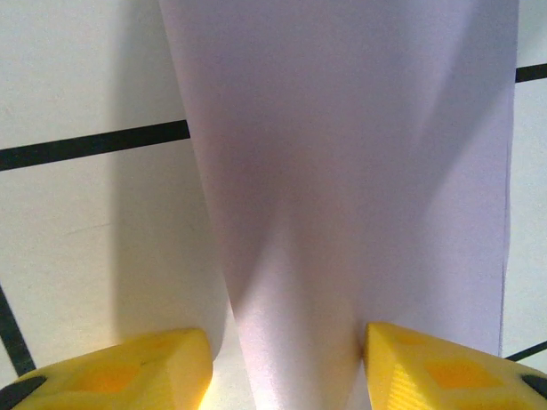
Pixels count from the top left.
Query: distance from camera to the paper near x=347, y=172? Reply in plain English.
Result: Estimated at 87 mm.
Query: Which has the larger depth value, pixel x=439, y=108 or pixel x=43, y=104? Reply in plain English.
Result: Pixel x=439, y=108 is the more distant one.
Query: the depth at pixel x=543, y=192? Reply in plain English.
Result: 108 mm or so.
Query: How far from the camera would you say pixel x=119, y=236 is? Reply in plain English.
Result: I'd say 75 mm.
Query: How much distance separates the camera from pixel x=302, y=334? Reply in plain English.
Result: It's roughly 95 mm from the lens.
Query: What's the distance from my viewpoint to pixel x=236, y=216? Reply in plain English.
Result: Maybe 81 mm.
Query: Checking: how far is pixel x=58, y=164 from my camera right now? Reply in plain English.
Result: About 68 mm from the camera.
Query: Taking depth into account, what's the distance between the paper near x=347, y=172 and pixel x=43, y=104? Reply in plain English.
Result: Straight line: 65 mm.
